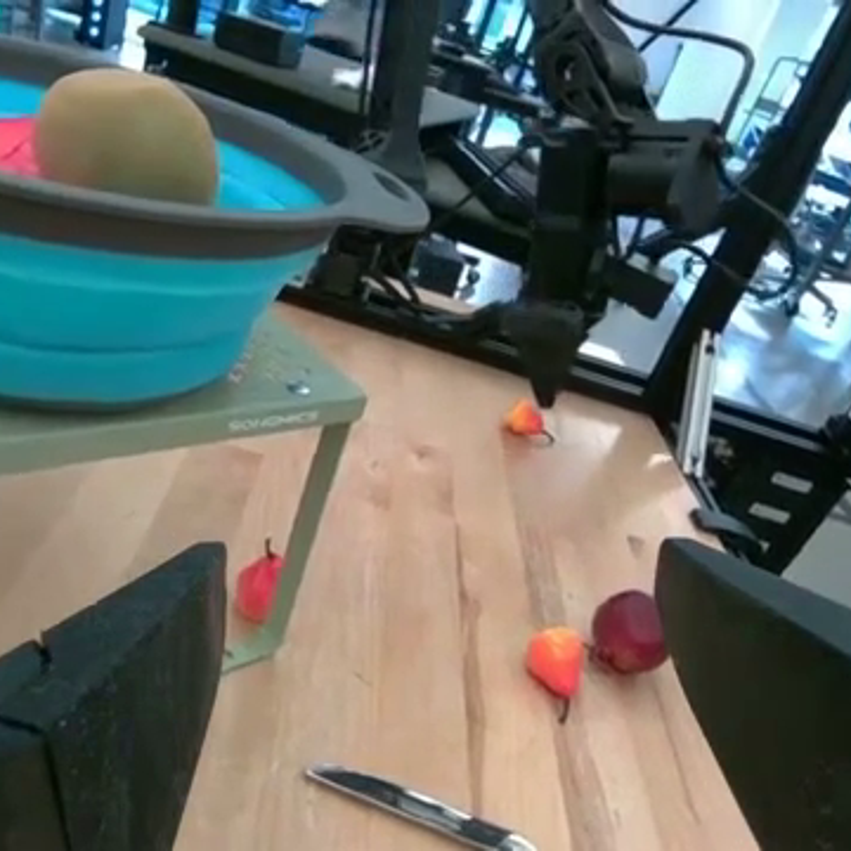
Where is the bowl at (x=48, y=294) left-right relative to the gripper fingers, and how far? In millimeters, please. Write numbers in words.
Left ninety-one millimetres
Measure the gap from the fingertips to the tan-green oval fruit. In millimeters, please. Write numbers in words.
One hundred sixty-four millimetres
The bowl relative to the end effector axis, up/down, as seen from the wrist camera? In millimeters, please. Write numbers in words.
Up twenty-three millimetres
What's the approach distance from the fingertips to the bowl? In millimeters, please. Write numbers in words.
Ninety-five millimetres
